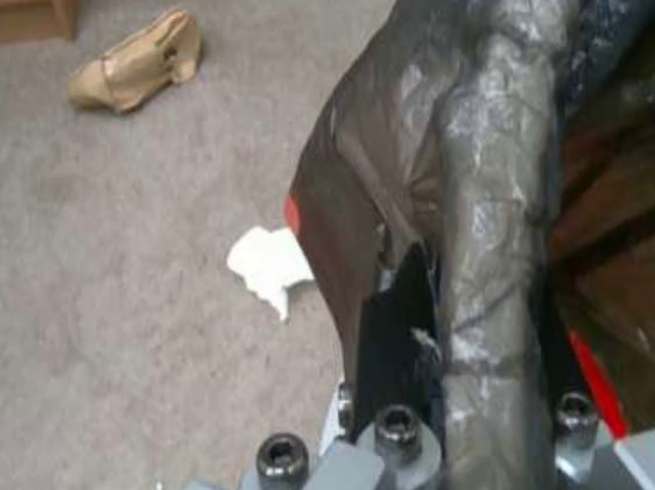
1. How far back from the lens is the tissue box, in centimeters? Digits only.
no tissue box in view
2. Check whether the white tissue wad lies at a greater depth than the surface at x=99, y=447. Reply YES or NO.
YES
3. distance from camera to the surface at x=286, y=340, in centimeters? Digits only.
63.8
